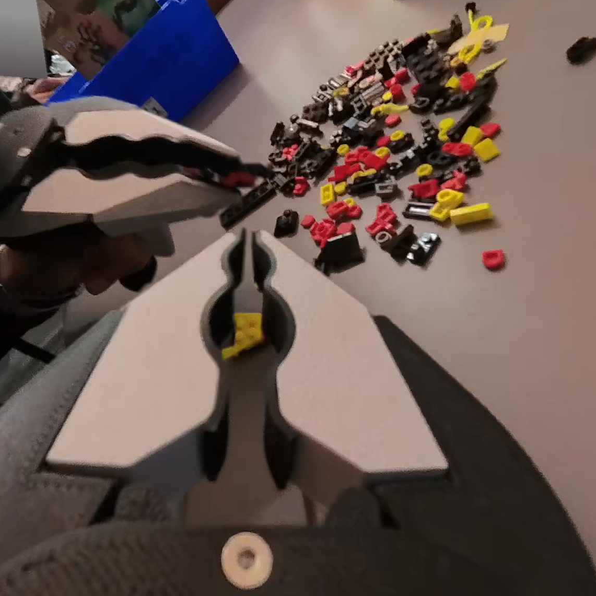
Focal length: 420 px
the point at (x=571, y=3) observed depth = 25 centimetres
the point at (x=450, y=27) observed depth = 30 centimetres
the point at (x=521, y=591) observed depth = 6 centimetres
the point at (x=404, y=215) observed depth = 23 centimetres
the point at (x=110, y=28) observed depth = 50 centimetres
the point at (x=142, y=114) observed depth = 19 centimetres
